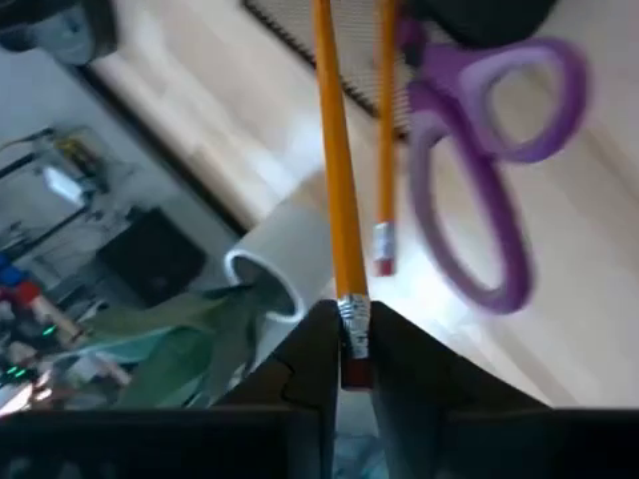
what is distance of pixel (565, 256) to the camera 290 mm
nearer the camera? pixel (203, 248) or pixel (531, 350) pixel (531, 350)
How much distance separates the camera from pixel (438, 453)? 57 mm
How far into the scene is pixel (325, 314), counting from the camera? 95 mm
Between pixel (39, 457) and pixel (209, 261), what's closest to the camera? pixel (39, 457)
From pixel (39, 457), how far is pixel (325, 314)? 65 mm
